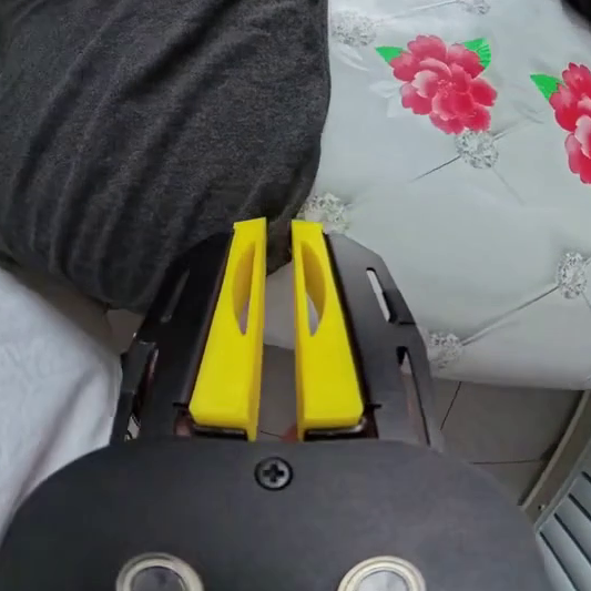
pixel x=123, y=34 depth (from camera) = 0.175 m
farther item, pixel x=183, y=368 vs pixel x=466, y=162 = pixel x=466, y=162
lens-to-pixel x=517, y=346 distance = 0.220 m
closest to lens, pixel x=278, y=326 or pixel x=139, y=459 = pixel x=139, y=459
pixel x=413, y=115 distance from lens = 0.197 m
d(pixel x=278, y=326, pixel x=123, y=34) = 0.278 m
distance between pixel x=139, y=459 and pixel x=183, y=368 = 0.025 m
